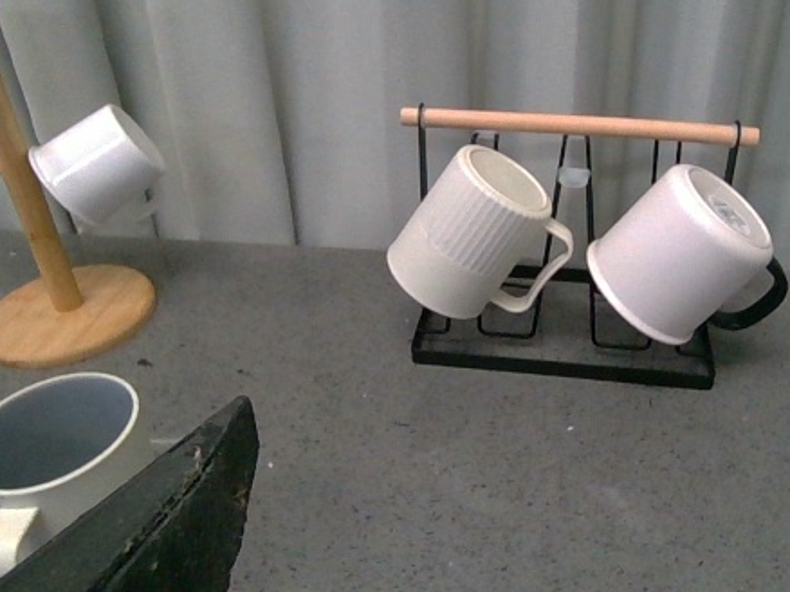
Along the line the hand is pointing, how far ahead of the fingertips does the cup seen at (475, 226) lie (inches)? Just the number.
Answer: 13.2
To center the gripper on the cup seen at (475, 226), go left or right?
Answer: left
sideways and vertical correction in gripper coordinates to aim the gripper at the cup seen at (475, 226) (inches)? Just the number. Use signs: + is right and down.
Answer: -0.5, 5.8
